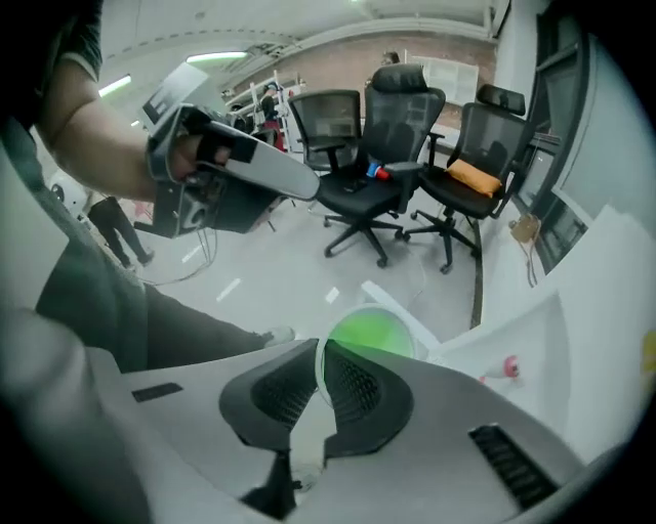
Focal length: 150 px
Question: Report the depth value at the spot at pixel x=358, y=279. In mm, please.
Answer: 939mm from the camera.

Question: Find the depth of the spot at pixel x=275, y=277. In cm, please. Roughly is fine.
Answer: About 99cm.

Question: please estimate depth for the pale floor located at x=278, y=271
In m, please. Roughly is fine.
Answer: Somewhere near 1.02m.

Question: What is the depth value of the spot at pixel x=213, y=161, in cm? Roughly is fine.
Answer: It's 9cm away.

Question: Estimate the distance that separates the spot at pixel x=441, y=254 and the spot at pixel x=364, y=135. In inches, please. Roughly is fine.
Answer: It's about 40in.

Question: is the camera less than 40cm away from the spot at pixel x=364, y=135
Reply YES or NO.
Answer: NO

